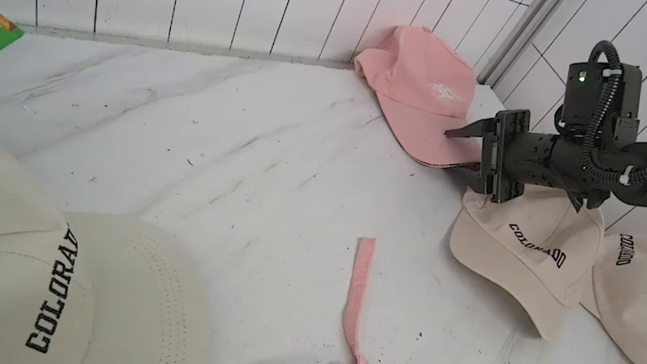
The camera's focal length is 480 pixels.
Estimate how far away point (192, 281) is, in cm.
36.7
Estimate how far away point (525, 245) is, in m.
0.571
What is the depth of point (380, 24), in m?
0.691
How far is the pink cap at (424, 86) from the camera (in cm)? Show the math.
Physical size ≈ 21.6 cm
Edges: (390, 29), (469, 163)
Size in pixels = √((469 − 390)² + (163 − 29)²) = 156 px
Depth = focal length × physical size ÷ size in pixels = 480 × 21.6 ÷ 156 = 66.5 cm
